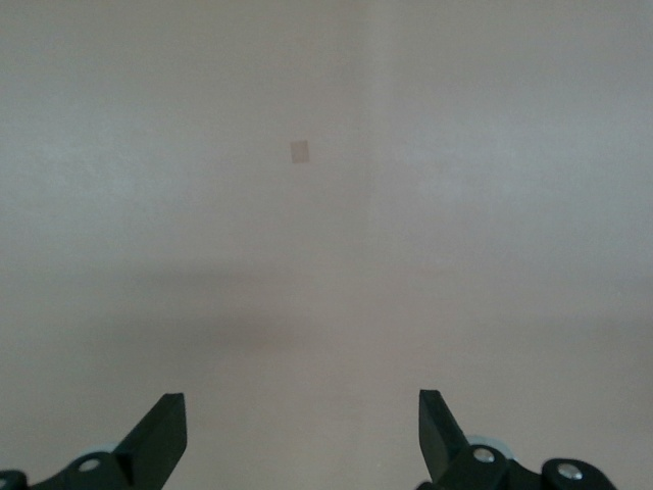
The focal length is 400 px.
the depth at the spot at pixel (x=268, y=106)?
Depth: 53.3 cm.
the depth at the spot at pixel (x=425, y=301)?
Depth: 56.2 cm.
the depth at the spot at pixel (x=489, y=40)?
Depth: 51.7 cm.
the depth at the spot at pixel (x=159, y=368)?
Depth: 58.1 cm.
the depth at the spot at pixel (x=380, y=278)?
Depth: 55.9 cm.
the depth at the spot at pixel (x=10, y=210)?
Depth: 55.6 cm.
